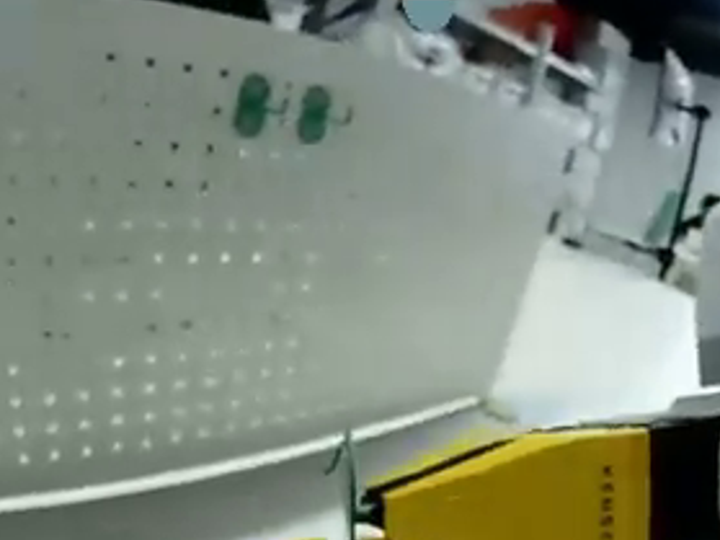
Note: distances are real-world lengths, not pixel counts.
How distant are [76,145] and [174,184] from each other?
72mm

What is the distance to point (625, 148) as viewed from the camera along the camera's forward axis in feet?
15.954

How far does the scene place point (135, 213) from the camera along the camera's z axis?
1.093 ft

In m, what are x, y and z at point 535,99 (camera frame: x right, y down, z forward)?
(1.282, -1.236, 3.722)

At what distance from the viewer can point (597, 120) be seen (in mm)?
4525

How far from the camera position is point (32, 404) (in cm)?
32.7

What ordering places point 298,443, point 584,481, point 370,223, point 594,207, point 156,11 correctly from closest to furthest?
point 584,481, point 156,11, point 370,223, point 298,443, point 594,207

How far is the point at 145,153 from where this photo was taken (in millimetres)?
323

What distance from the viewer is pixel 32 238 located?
294 millimetres

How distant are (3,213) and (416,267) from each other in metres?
0.366

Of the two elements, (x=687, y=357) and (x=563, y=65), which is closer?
(x=687, y=357)

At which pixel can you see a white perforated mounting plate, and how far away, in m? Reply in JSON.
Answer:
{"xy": [145, 257], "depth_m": 0.349}

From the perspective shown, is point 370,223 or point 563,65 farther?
point 563,65

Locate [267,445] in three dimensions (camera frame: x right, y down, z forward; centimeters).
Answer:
(-8.6, 16.3, 48.9)

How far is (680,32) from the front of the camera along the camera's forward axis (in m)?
4.167

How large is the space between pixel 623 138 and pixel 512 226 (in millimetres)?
5068

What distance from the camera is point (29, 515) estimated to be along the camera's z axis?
0.341 m

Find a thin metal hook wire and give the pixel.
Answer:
(349, 484)

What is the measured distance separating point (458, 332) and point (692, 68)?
5668mm
